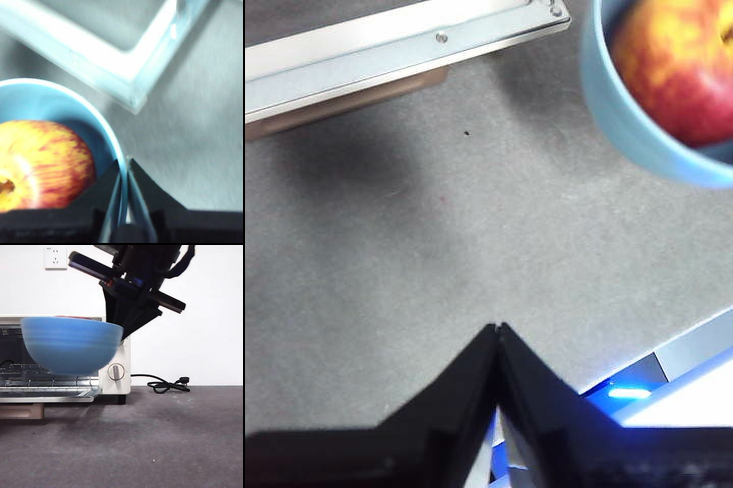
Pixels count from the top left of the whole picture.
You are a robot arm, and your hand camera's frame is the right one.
1. distance camera the bowl at (652, 147)
Measure in inches. A rough figure will do. Use a full sentence.
The z-distance from the camera to the bowl at (652, 147) is 9 inches.
2. Which of the apple at (708, 66) and the bare table at (419, 245) is at the greater distance from the camera? Use a full sentence.
Given the apple at (708, 66) and the bare table at (419, 245), the farther one from the lens is the bare table.
3. Work out which of the spot at (266, 169) and the spot at (531, 97) is closer to the camera. Use a full sentence.
Between the spot at (266, 169) and the spot at (531, 97), the one that comes first in depth is the spot at (266, 169).
4. Checking: how far is the spot at (585, 118) from my camera right now in inches? A rough figure will do. Use a full sentence.
From where the picture was taken, the spot at (585, 118) is about 13 inches away.
